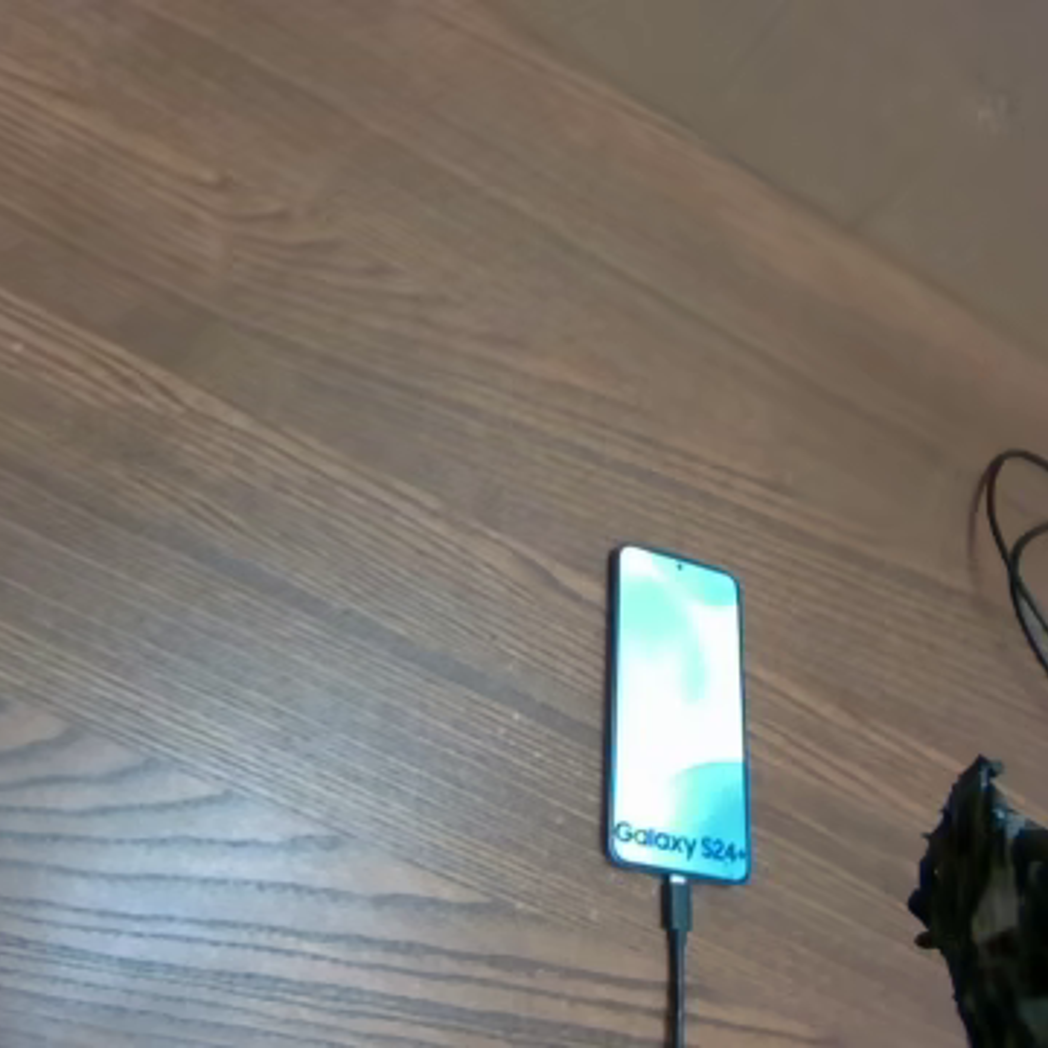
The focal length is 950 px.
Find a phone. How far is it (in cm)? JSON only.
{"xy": [673, 638], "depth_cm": 47.0}
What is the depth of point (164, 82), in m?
0.492
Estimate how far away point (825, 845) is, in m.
0.468
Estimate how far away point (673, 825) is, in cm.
42.9
